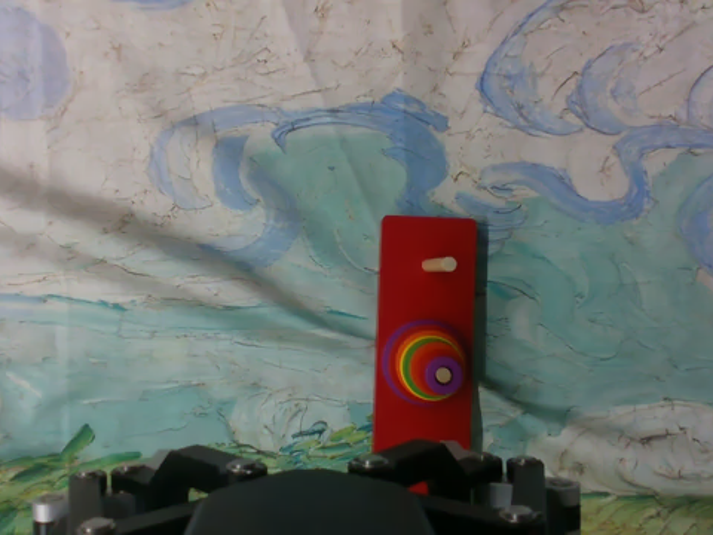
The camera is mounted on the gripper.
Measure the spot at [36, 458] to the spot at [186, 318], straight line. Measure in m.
0.125

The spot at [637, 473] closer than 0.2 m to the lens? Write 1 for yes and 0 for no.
0

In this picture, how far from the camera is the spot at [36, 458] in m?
0.404

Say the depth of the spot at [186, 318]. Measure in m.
0.410

